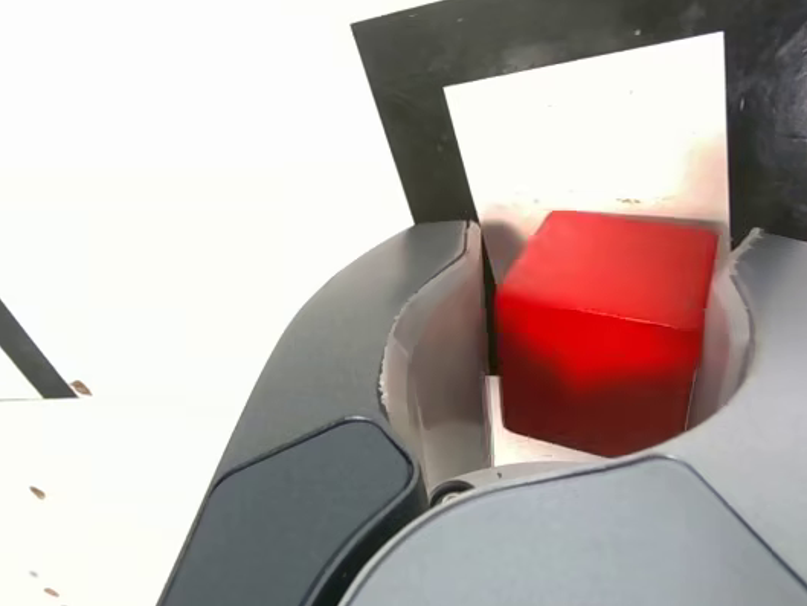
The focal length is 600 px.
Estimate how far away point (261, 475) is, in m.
0.070
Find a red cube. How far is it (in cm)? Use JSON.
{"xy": [603, 298], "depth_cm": 11.4}
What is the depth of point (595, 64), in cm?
12.8
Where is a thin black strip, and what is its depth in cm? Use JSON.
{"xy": [12, 338], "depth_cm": 22.9}
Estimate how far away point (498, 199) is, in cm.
15.1
